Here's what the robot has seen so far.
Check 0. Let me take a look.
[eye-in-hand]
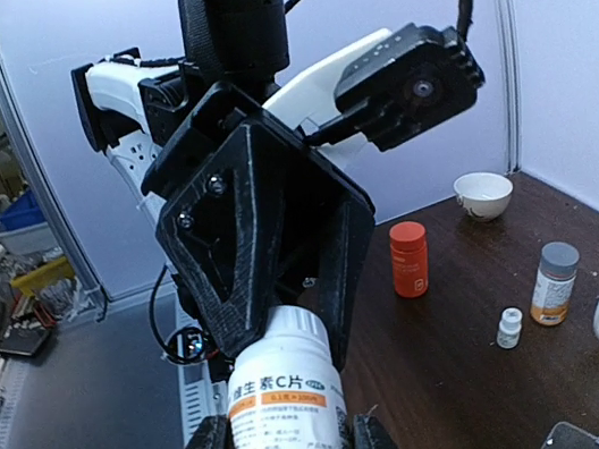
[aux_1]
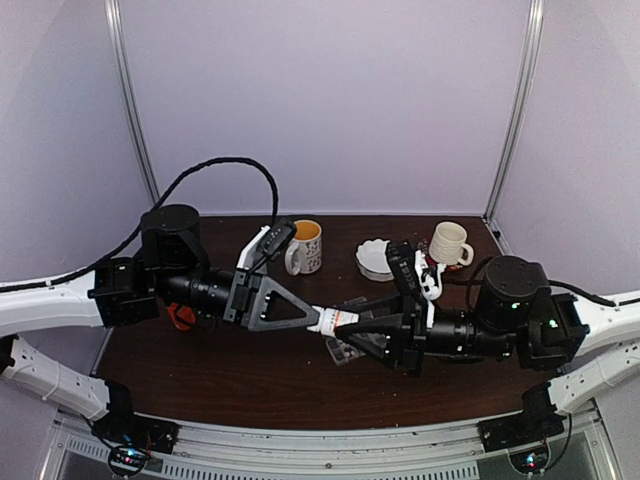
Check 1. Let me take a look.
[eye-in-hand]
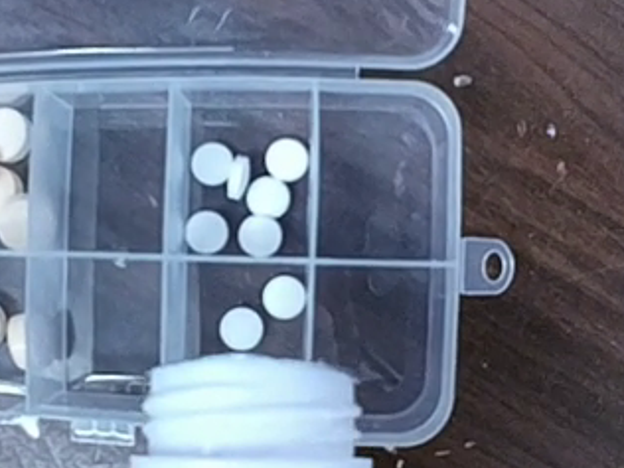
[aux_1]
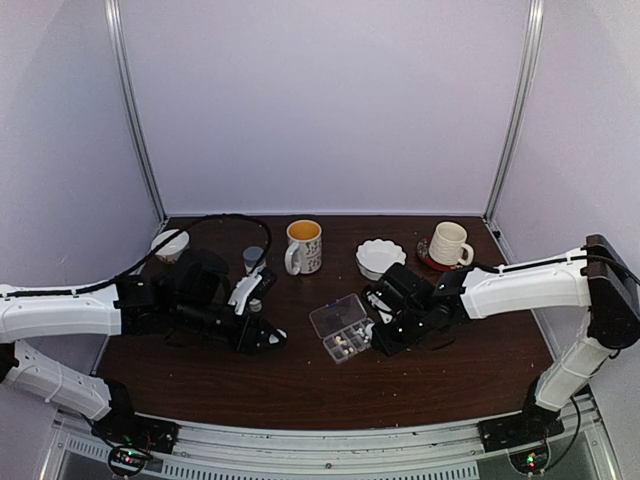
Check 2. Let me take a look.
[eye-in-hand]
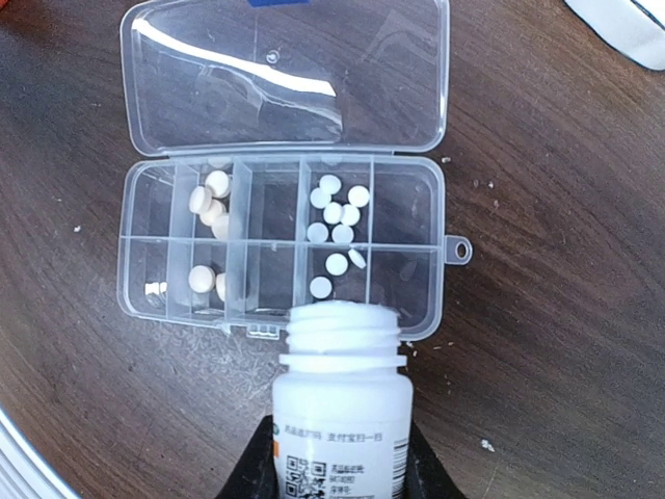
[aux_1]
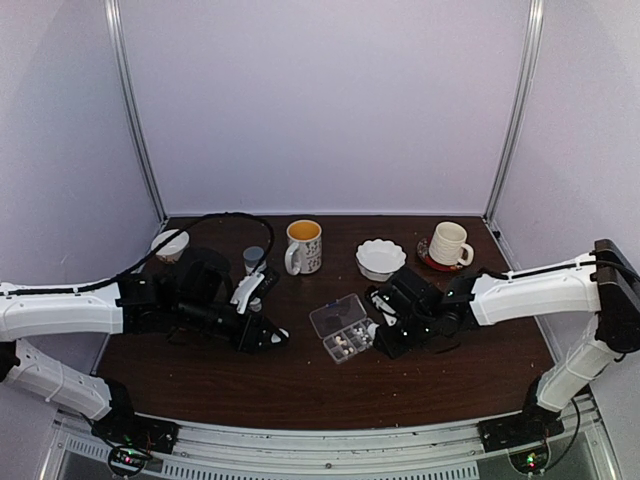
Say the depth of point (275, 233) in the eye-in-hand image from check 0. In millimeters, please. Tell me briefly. Around 122 millimetres.
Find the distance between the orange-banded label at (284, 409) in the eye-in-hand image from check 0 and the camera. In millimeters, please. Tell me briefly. 82 millimetres.
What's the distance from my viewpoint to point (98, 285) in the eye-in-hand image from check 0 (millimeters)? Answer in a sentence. The camera is 697 millimetres from point (98, 285) in the eye-in-hand image from check 0.
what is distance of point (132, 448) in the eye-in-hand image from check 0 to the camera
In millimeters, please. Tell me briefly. Approximately 415 millimetres.
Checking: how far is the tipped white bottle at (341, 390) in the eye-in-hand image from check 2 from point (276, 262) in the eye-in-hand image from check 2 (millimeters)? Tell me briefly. Looks like 76 millimetres.
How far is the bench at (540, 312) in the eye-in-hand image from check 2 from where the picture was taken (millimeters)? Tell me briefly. Maybe 130 millimetres.
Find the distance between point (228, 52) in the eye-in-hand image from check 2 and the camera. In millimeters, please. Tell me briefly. 147 millimetres or so.
